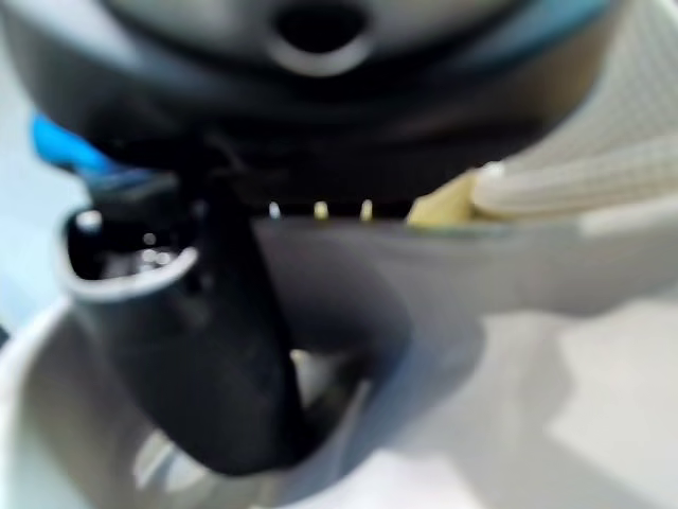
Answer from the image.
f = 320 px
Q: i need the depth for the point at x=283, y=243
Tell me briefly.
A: Its depth is about 9.4 centimetres.
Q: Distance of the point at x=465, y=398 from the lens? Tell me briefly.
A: 9.4 centimetres.
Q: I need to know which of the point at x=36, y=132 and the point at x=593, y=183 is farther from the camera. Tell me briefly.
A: the point at x=593, y=183
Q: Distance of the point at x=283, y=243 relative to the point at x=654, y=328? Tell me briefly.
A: I get 10.6 centimetres.
